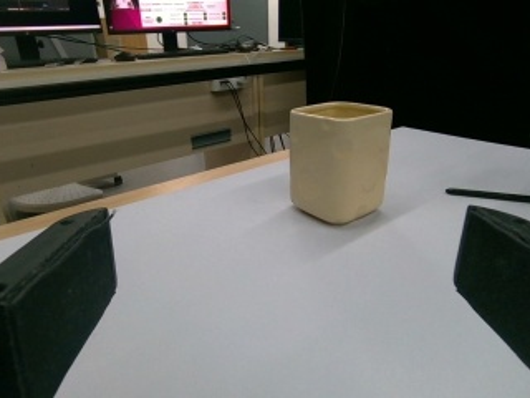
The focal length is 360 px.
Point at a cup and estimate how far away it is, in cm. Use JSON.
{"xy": [342, 163], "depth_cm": 33.4}
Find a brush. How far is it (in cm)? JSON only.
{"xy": [505, 198], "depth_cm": 40.2}
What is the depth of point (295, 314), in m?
0.26
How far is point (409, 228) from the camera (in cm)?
35.9
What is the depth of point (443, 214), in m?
0.38
